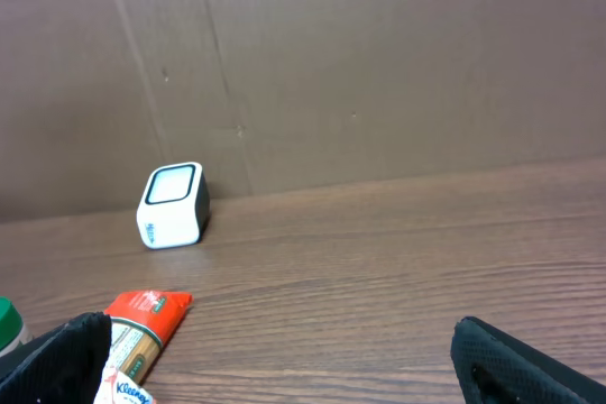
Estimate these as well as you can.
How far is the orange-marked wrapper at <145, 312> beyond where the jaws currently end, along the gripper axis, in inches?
approx. 8.1 in
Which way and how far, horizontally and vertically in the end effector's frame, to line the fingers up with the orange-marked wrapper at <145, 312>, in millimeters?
left: 135 mm; down: 177 mm
